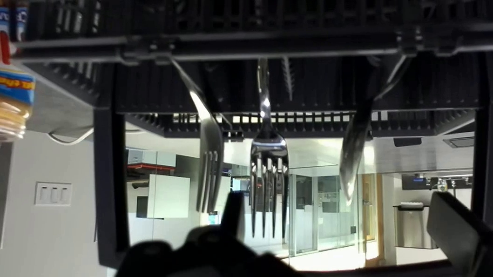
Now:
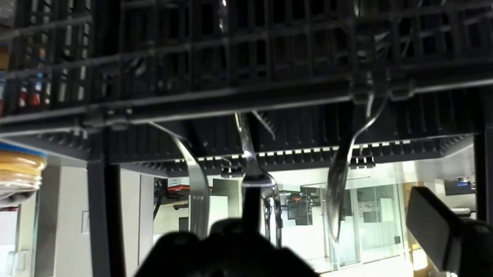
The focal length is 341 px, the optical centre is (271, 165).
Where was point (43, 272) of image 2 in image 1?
out of view
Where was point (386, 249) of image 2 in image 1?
[342, 239]
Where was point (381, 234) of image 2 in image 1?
[338, 224]
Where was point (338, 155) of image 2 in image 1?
[356, 118]
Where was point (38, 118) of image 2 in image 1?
[72, 45]
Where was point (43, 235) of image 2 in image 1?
out of view
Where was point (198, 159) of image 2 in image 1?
[213, 114]
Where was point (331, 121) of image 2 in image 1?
[347, 84]
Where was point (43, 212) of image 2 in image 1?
out of view
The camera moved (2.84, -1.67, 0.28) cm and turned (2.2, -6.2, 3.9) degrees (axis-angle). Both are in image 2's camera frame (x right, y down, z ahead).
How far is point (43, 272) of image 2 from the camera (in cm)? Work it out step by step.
Same point in image 1: out of view, so can't triangulate
Depth by eye ≈ 169.0 cm
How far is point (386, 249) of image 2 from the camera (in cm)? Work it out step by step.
Same point in image 1: (342, 239)
Lens distortion: small
Corrected for the turn = (342, 239) rotated by (-2.2, 6.2, -3.9) degrees = (388, 249)
Parallax in x = 388 - 386 = 2 px, too small to triangulate
Depth by eye ≈ 556.1 cm
